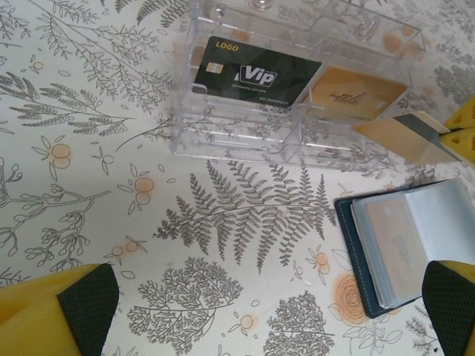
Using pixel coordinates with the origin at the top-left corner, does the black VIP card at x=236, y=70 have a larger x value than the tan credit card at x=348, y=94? no
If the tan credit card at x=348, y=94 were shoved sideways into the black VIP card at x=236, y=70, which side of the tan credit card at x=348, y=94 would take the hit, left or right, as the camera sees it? left
